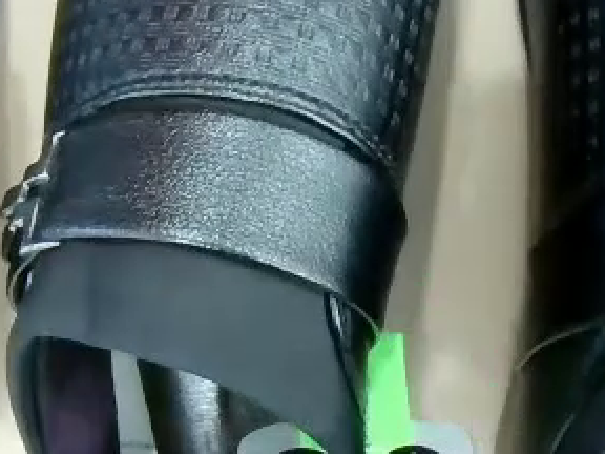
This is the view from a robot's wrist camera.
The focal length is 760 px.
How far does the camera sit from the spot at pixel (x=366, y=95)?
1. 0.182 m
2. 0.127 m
2.
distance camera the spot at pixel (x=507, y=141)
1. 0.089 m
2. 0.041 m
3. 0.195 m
3.
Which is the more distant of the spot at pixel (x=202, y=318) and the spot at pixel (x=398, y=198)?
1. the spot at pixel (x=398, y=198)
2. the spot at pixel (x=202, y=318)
1.
